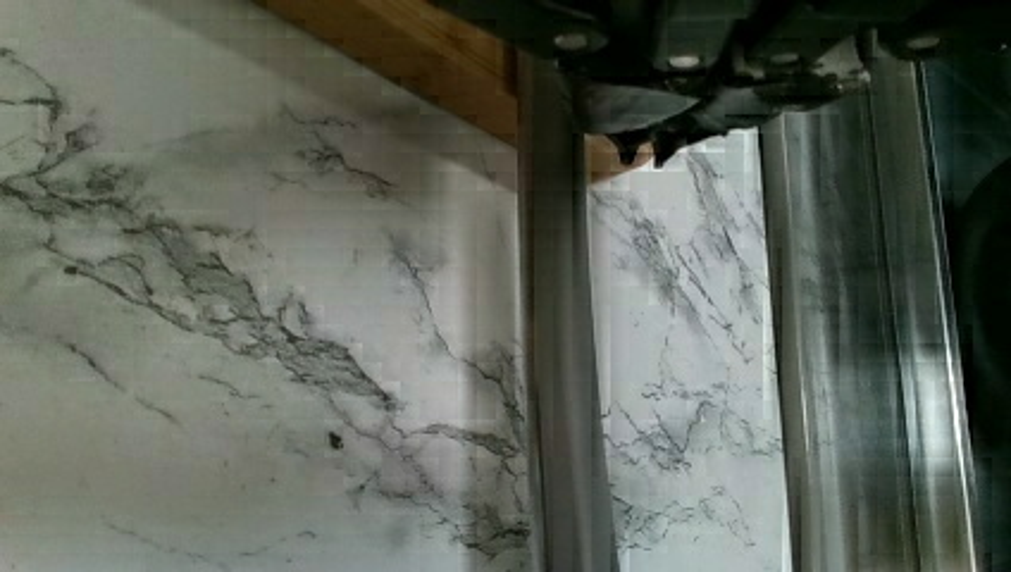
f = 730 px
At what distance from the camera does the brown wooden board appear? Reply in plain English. Maybe 182 mm.
